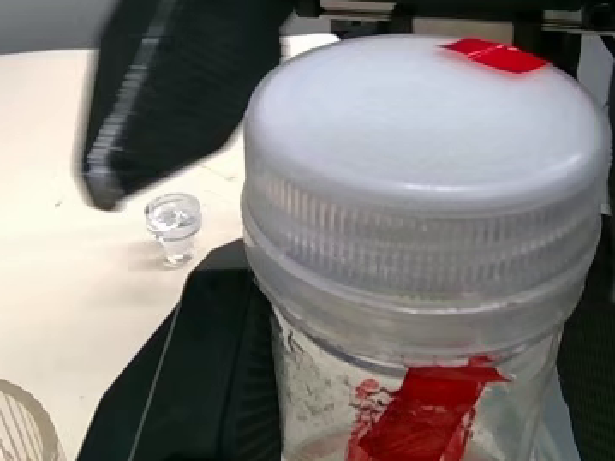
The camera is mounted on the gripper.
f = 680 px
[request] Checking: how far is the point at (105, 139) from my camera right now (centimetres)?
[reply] 7 cm
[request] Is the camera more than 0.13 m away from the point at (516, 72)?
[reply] no
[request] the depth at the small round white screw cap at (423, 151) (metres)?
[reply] 0.06 m
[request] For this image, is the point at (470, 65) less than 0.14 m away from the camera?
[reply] yes
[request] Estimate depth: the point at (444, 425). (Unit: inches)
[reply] 3 in
